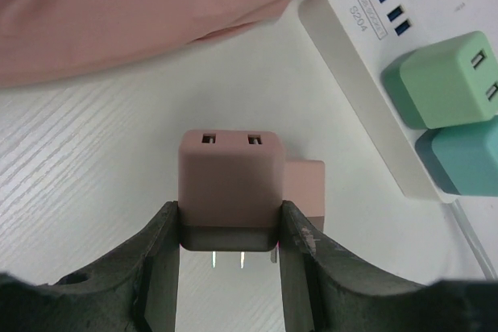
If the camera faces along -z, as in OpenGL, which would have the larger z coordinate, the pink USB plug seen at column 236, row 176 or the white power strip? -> The pink USB plug.
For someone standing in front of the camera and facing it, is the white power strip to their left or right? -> Left.
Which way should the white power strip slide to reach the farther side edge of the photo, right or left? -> Left.
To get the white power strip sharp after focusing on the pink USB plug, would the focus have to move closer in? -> No.
